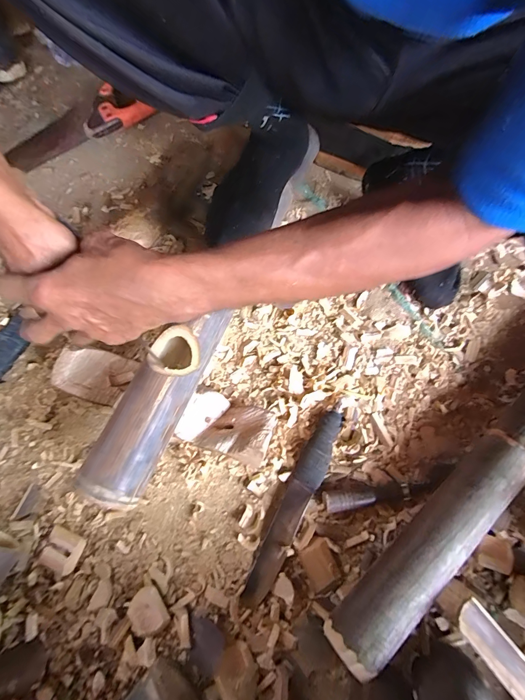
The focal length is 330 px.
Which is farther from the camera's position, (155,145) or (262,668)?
(155,145)

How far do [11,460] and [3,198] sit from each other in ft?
1.205

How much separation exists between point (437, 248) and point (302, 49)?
0.208 m

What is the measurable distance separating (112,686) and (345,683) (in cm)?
26.7

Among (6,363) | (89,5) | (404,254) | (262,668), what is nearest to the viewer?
(89,5)

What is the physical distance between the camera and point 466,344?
0.501 metres

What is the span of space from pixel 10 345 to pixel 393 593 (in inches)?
22.95

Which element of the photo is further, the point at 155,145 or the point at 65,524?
the point at 155,145

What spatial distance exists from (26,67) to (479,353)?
99.2 cm

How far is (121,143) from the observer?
0.620 metres

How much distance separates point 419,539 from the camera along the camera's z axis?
36.5 cm

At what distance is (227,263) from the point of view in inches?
9.62

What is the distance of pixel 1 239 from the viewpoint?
0.851 ft

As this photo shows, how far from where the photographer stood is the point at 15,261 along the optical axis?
0.879 ft

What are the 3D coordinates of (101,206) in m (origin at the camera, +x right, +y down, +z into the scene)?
(-0.282, -0.251, 0.580)

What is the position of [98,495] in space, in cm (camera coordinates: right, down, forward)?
(-16.2, 14.3, 32.8)

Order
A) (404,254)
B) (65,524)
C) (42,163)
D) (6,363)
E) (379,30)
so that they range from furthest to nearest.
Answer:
1. (42,163)
2. (6,363)
3. (65,524)
4. (379,30)
5. (404,254)

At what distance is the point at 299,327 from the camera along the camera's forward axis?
1.680ft

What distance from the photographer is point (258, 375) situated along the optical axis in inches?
19.37

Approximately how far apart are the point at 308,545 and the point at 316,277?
342mm

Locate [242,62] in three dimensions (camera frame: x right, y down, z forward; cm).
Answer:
(-1.6, -23.0, 26.5)

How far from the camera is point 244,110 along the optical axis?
1.046ft

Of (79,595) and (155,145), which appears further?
(155,145)
